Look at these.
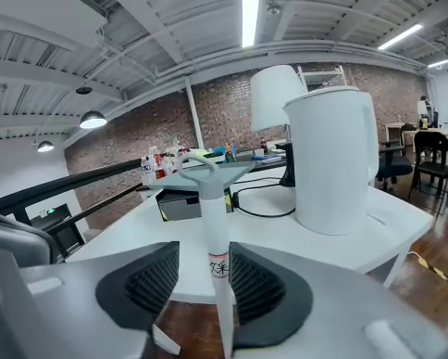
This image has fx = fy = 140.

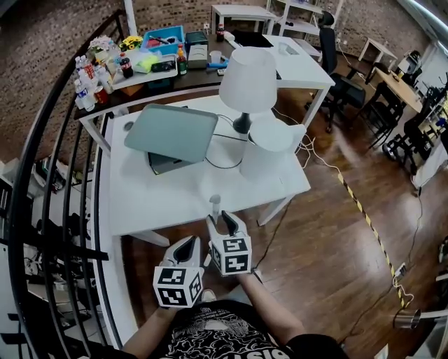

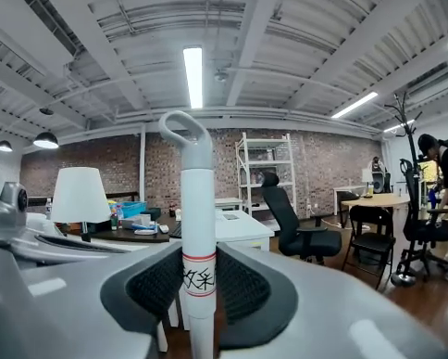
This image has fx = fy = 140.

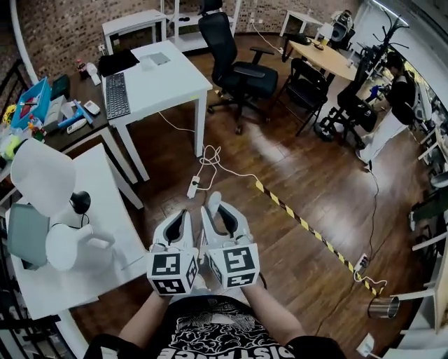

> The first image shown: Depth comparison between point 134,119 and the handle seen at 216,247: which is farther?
point 134,119
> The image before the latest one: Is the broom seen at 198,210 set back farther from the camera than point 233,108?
no
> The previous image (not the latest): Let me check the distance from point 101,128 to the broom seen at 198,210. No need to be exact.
4.0m
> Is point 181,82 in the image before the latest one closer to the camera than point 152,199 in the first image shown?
no
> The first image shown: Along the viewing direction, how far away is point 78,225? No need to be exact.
3.1m
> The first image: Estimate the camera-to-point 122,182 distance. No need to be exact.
3.4m
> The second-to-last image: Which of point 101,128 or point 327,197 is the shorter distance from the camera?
point 101,128
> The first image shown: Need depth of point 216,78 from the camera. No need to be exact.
2.6m
